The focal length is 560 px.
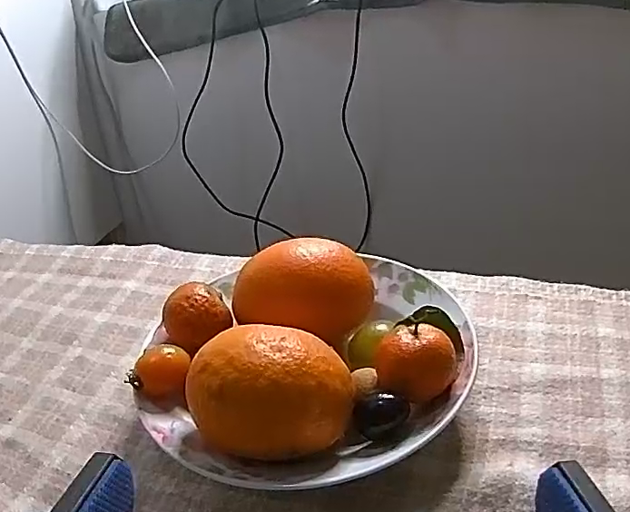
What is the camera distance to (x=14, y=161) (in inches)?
24.08

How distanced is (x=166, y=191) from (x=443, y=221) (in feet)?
1.250

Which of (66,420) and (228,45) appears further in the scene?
(228,45)

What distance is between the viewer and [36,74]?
0.628 meters

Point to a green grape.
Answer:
(369,340)

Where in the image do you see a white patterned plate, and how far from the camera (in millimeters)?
(450,402), 240 millimeters

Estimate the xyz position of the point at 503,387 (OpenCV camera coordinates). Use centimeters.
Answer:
(10.2, 7.0, 28.6)

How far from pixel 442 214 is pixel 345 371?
18.42 inches

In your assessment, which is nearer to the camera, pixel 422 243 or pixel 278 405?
pixel 278 405

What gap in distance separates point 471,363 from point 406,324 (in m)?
0.038

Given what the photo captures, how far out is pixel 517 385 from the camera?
0.938 feet

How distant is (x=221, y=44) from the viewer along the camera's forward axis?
2.058ft

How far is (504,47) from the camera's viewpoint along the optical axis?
0.546m

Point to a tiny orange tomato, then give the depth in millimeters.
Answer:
(162, 370), 262 millimeters

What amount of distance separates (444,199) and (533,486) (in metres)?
0.471

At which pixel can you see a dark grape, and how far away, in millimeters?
(384, 413), 231 millimeters

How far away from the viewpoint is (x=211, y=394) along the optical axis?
218 mm

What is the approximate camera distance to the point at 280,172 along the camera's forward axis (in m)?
0.694

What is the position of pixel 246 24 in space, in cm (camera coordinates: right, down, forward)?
(-7.9, -26.9, 60.7)

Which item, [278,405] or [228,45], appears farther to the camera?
[228,45]

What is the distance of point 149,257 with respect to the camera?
0.451m
